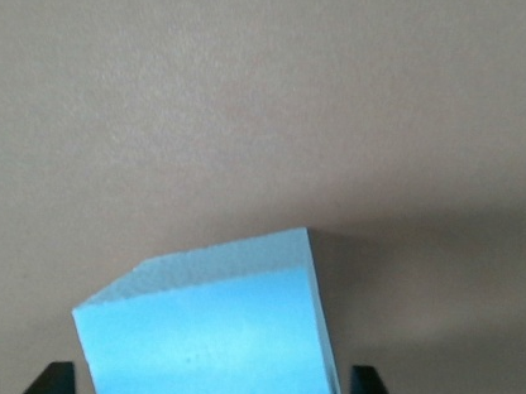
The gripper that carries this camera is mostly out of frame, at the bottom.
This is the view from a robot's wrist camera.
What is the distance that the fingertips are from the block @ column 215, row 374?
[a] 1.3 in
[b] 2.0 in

b

